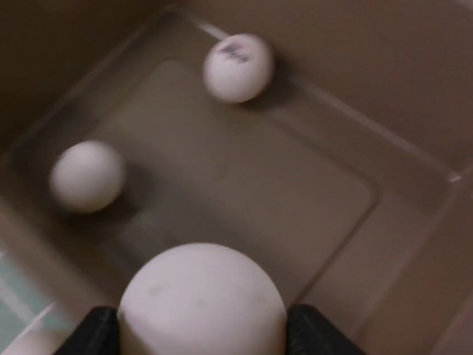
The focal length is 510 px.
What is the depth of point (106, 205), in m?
0.301
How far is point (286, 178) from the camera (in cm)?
31.4
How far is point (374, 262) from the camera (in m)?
0.288
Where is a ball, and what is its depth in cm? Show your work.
Location: (202, 314)
Edge pixels: (119, 324), (285, 324)
Apparent span = 285 - 119 = 166 px
Actual span: about 3.5 cm
Depth = focal length * actual span / apparent span = 510 * 3.5 / 166 = 10.8 cm
